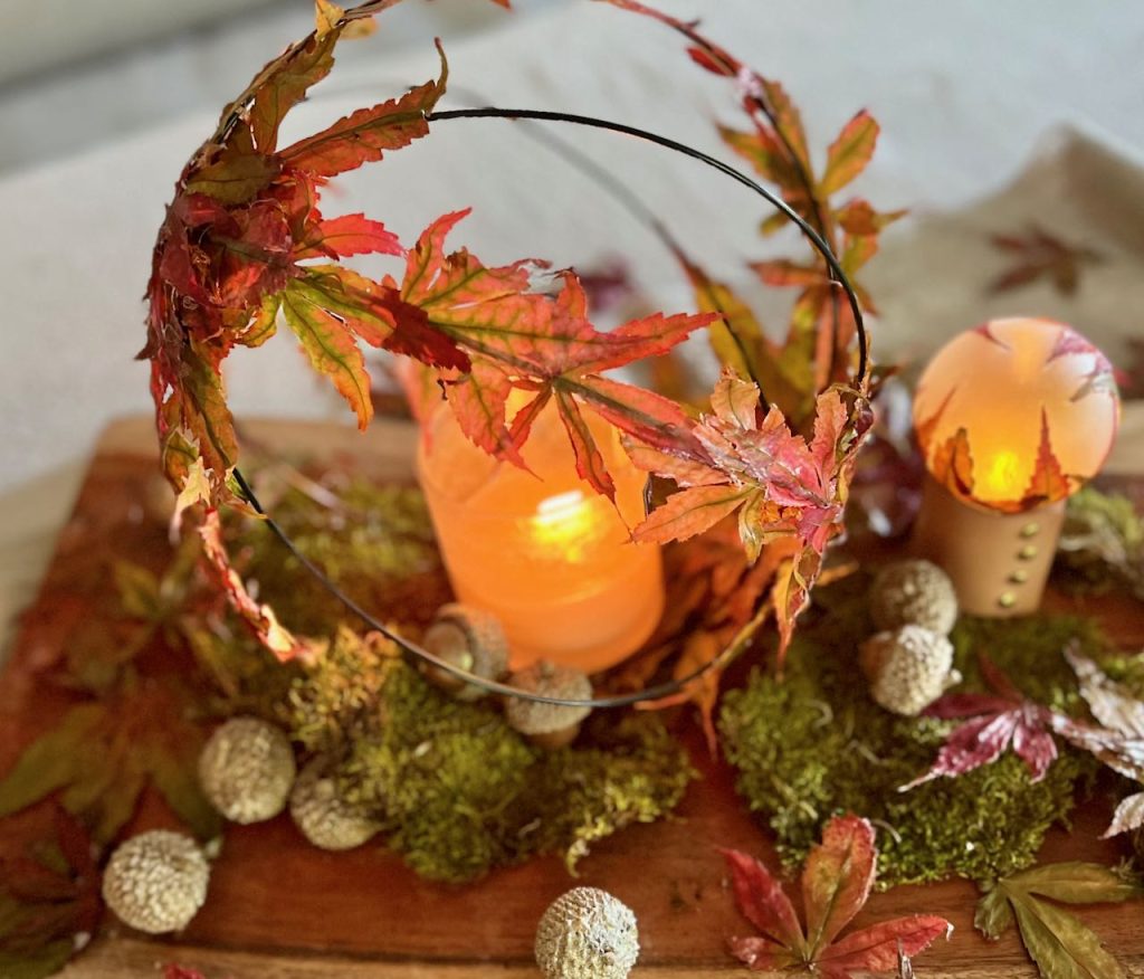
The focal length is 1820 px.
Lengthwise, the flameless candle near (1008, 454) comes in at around 3 inches.
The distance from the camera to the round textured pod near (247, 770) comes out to 22 inches.
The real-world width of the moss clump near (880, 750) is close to 4 inches.
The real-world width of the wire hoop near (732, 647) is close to 7 inches.
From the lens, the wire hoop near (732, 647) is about 21 inches away.
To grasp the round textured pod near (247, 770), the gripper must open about 1 inch.
